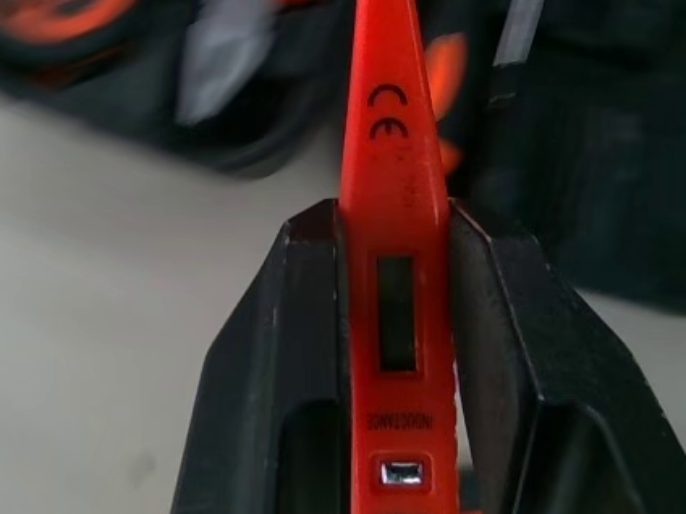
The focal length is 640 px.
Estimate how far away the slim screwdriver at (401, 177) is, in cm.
9.0
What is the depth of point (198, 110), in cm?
19.3
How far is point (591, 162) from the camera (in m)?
0.188
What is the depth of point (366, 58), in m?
0.092
